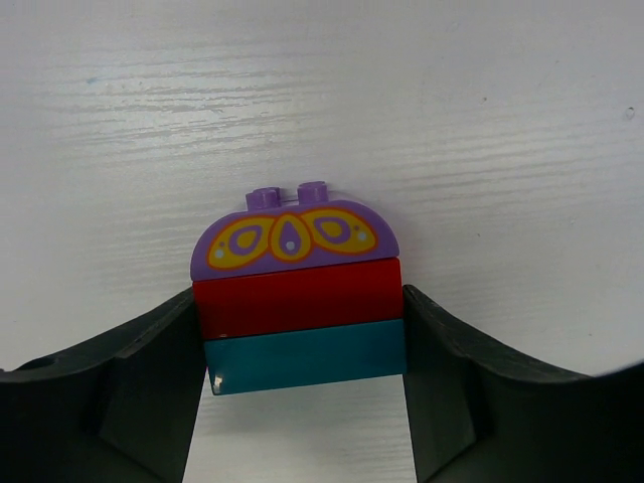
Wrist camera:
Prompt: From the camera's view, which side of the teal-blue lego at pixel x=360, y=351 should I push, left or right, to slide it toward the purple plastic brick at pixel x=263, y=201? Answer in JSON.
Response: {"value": "right"}

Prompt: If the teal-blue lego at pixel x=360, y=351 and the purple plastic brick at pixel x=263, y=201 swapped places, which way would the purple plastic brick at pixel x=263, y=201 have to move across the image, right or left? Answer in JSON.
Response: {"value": "right"}

